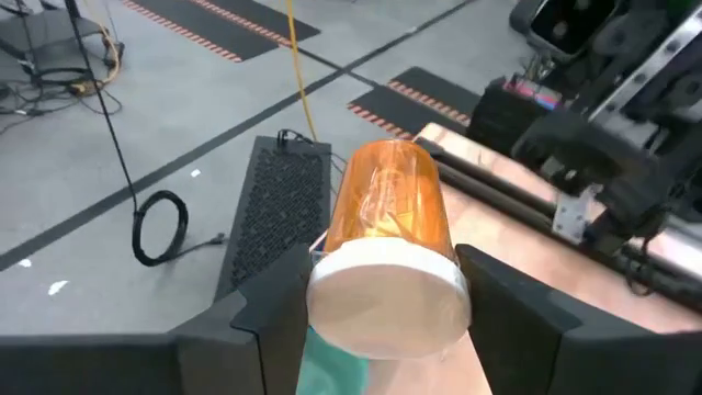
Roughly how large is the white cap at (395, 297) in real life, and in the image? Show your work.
Real span ≈ 4.0 cm
Endpoints: (307, 297), (468, 297)
Span in the image = 468 − 307 = 161 px
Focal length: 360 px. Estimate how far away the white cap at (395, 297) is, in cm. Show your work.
Depth = focal length × real span ÷ span in the image = 360 × 4.0 ÷ 161 = 8.9 cm
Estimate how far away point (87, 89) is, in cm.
198.3
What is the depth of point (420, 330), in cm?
9.1
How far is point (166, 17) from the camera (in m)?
2.791
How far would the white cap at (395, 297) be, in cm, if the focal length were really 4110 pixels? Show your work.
Depth = focal length × real span ÷ span in the image = 4110 × 4.0 ÷ 161 = 102.1 cm
